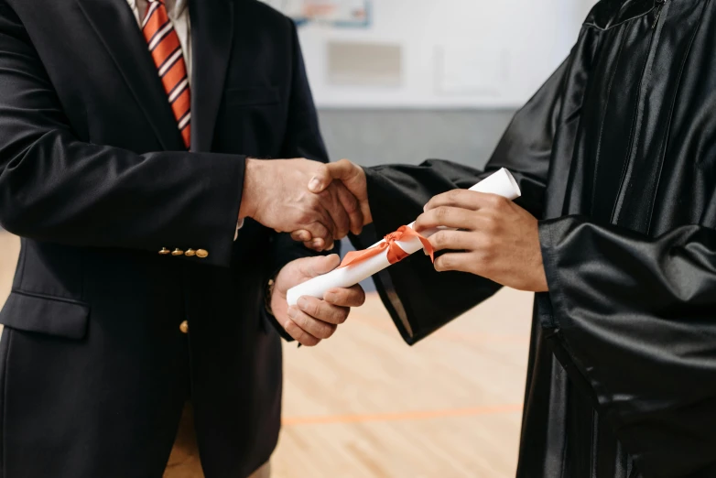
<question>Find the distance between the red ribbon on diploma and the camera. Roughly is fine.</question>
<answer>approximately 1.15 metres</answer>
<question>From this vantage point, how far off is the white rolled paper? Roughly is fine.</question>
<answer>approximately 1.14 metres</answer>
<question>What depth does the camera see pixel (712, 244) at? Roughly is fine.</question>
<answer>approximately 1.06 metres</answer>
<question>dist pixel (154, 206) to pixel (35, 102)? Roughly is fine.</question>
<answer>approximately 0.18 metres</answer>
